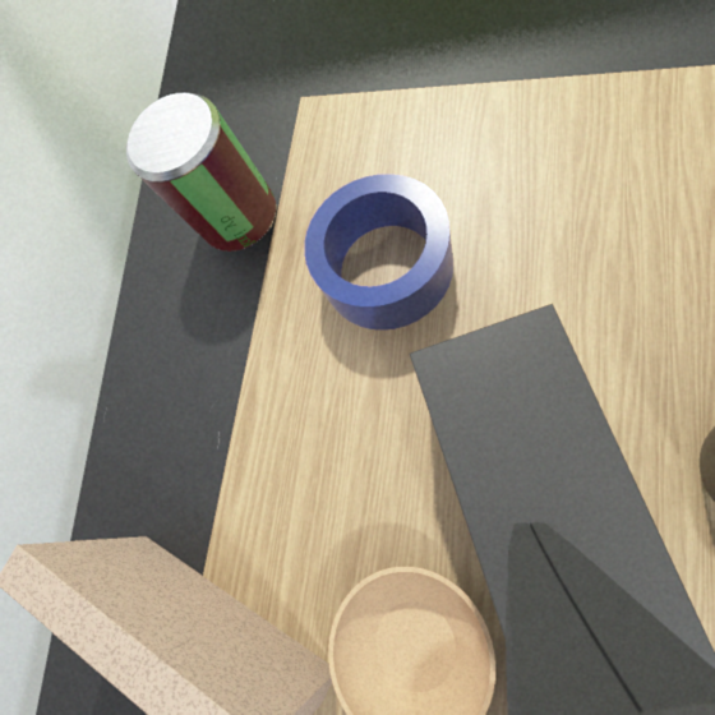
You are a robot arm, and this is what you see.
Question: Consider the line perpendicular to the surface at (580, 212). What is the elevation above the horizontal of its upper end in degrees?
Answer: 90°

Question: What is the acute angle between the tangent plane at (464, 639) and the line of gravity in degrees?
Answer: 49°

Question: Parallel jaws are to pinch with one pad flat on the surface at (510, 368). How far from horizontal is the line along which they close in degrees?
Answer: 90°

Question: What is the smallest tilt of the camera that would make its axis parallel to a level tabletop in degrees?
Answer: 68°

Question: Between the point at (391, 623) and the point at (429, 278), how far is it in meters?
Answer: 0.23 m

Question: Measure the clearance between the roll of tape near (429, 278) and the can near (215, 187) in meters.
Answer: 0.06 m

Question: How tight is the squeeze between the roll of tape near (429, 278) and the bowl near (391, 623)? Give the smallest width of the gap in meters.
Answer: 0.17 m

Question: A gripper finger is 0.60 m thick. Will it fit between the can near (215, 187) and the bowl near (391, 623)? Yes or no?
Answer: no

